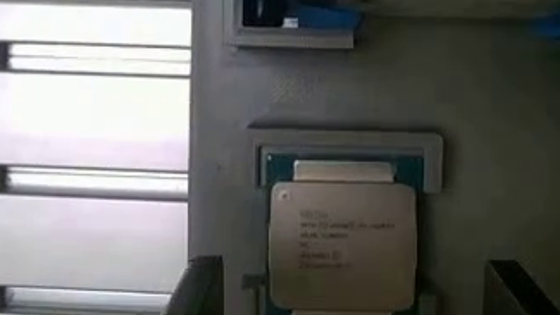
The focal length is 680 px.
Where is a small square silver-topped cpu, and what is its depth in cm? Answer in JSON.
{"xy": [342, 238], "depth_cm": 19.5}
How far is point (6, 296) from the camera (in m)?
0.223
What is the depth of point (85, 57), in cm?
21.7
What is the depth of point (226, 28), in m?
0.168
